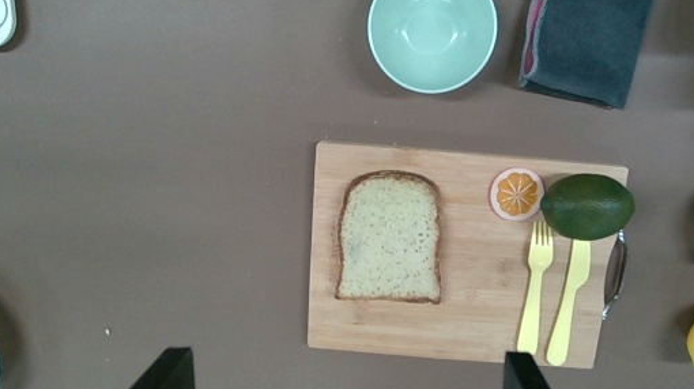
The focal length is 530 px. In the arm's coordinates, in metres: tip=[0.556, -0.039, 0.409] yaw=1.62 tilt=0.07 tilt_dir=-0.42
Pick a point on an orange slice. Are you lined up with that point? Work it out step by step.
Orange slice: at (516, 193)
Where the gripper would land: (387, 159)
Gap right in the picture ≈ 0.137 m
Gap up in the picture ≈ -0.037 m
Picture right, in the arm's axes = (cos(yaw), sin(yaw)) = (cos(1.62), sin(1.62)) = (-0.049, 0.999)
Picture up, in the arm's axes = (-sin(yaw), cos(yaw)) = (-0.999, -0.049)
Move = gap right × picture right + gap up × picture up = 0.137 × (-0.049, 0.999) + (-0.037) × (-0.999, -0.049) = (0.030, 0.139) m
Goal = tip + move = (0.556, -0.039) + (0.030, 0.139) = (0.586, 0.100) m
Distance to move = √(0.030² + 0.139²) = 0.142 m
Lined up (within 0.02 m)? 0.142 ≥ 0.02, so no
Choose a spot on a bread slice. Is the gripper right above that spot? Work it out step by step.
Bread slice: at (389, 231)
Where the gripper would land: (387, 159)
Gap right in the picture ≈ 0.002 m
Gap up in the picture ≈ -0.079 m
Picture right, in the arm's axes = (cos(yaw), sin(yaw)) = (cos(1.62), sin(1.62)) = (-0.049, 0.999)
Picture up, in the arm's axes = (-sin(yaw), cos(yaw)) = (-0.999, -0.049)
Move = gap right × picture right + gap up × picture up = 0.002 × (-0.049, 0.999) + (-0.079) × (-0.999, -0.049) = (0.079, 0.006) m
Goal = tip + move = (0.556, -0.039) + (0.079, 0.006) = (0.635, -0.033) m
Distance to move = √(0.079² + 0.006²) = 0.079 m
Lined up (within 0.02 m)? 0.079 ≥ 0.02, so no
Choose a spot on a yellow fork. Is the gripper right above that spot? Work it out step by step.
Yellow fork: at (540, 255)
Where the gripper would land: (387, 159)
Gap right in the picture ≈ 0.164 m
Gap up in the picture ≈ -0.103 m
Picture right, in the arm's axes = (cos(yaw), sin(yaw)) = (cos(1.62), sin(1.62)) = (-0.049, 0.999)
Picture up, in the arm's axes = (-sin(yaw), cos(yaw)) = (-0.999, -0.049)
Move = gap right × picture right + gap up × picture up = 0.164 × (-0.049, 0.999) + (-0.103) × (-0.999, -0.049) = (0.095, 0.169) m
Goal = tip + move = (0.556, -0.039) + (0.095, 0.169) = (0.651, 0.130) m
Distance to move = √(0.095² + 0.169²) = 0.194 m
Lined up (within 0.02 m)? 0.194 ≥ 0.02, so no
